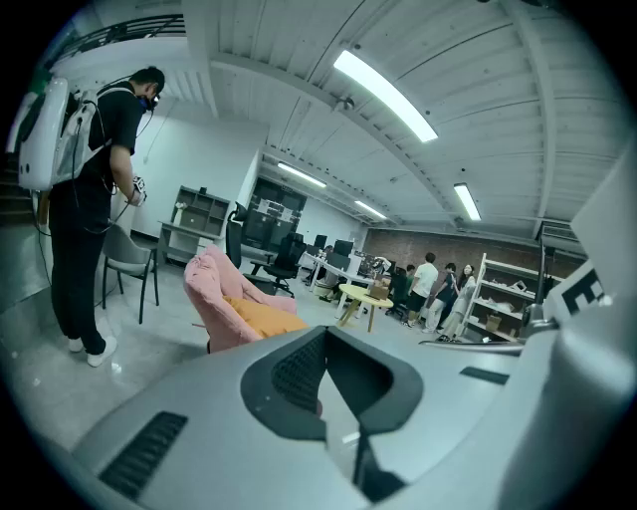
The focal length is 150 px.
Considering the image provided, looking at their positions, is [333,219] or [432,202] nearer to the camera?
[432,202]

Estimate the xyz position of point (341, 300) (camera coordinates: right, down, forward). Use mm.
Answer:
(328, 736, 2323)

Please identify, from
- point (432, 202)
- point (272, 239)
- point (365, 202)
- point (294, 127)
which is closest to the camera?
point (294, 127)

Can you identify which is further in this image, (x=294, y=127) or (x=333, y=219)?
(x=333, y=219)

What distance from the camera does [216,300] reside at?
0.308m

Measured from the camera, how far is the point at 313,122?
187.0 cm

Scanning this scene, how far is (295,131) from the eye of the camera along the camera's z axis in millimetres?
2200

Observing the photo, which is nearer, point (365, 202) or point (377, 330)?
point (377, 330)

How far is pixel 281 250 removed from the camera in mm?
2695

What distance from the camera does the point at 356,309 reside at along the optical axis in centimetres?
283.4

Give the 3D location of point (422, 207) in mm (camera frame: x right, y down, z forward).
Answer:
(2678, -1231, 3461)

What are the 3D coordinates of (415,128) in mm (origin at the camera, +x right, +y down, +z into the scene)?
(932, -1239, 1086)

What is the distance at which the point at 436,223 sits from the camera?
12.532 feet

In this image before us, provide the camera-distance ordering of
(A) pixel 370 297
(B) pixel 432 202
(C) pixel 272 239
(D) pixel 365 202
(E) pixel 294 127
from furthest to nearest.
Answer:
(C) pixel 272 239, (D) pixel 365 202, (B) pixel 432 202, (E) pixel 294 127, (A) pixel 370 297

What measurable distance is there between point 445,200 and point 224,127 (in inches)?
179.82

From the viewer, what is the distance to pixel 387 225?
5.262 meters

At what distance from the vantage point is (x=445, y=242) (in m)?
3.502

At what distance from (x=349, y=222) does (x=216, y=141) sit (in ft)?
15.676

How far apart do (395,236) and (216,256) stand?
5.380 metres

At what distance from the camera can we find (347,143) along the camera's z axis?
7.204ft

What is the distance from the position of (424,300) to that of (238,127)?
15.588ft

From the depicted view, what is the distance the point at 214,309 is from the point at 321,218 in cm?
505.6

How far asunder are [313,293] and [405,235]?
3679 mm
